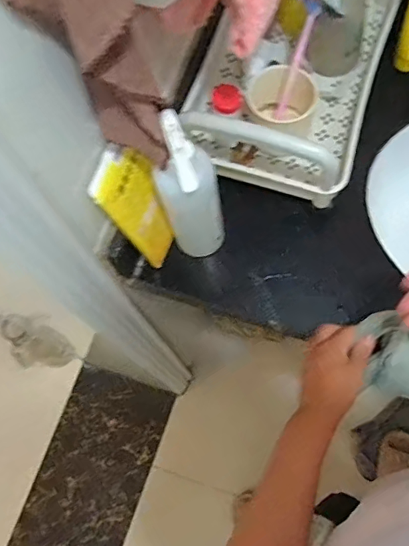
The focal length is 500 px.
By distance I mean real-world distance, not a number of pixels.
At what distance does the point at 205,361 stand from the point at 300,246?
0.838 meters

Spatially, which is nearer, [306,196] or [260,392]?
[306,196]

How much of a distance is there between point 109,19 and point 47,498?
1.313 m

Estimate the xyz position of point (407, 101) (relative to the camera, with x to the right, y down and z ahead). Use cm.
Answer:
(34.6, -28.9, 84.4)

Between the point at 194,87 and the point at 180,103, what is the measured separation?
0.027 meters

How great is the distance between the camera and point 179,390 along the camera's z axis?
4.570 feet

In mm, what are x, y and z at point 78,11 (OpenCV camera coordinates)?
(-82, -173, 357)

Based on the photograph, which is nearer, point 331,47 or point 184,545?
point 331,47

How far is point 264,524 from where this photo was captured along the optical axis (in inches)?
16.33

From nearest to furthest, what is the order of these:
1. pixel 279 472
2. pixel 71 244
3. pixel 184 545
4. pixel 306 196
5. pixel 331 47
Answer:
pixel 279 472 < pixel 71 244 < pixel 306 196 < pixel 331 47 < pixel 184 545

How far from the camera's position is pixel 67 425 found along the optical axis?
140.3 centimetres

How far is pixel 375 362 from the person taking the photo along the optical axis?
552mm

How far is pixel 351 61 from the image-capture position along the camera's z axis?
27.20 inches

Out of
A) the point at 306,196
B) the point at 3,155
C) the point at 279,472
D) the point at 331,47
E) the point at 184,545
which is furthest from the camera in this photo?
the point at 184,545

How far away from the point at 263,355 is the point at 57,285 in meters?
1.027

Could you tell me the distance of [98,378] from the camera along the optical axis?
1.430 metres

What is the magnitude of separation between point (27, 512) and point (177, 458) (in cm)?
42.6

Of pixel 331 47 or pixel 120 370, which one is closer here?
pixel 331 47

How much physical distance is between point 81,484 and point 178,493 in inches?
10.52

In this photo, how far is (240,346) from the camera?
1449mm

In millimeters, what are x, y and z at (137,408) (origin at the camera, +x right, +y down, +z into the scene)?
(-189, 390, 1409)

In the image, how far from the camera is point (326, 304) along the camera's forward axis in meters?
0.642

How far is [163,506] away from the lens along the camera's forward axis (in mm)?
1356
